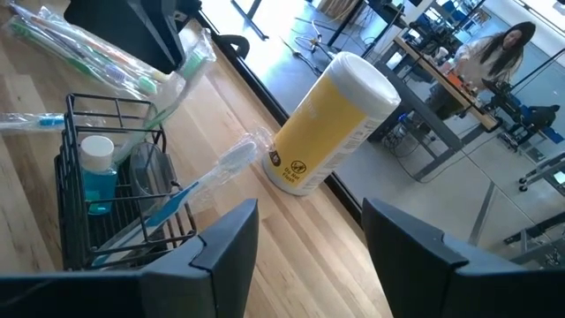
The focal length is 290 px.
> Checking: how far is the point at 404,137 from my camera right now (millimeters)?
Approximately 3149 millimeters.
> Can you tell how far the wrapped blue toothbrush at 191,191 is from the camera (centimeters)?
Close to 22.7 centimeters.
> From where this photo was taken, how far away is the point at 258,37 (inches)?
Estimated at 117.8 inches.
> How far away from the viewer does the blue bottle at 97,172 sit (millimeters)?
Looks like 229 millimeters.
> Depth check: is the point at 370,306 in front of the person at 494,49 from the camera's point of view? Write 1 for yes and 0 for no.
1
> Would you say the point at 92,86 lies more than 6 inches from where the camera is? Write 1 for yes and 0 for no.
1
